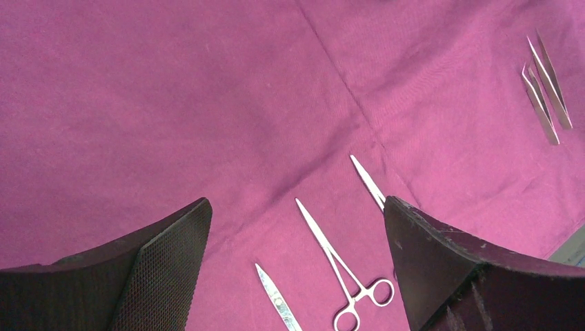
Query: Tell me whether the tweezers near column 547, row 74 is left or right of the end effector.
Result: Right
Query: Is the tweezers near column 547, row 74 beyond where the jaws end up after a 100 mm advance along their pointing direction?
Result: Yes
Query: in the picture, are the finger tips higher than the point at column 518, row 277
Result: Yes
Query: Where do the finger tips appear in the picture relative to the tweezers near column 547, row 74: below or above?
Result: Below
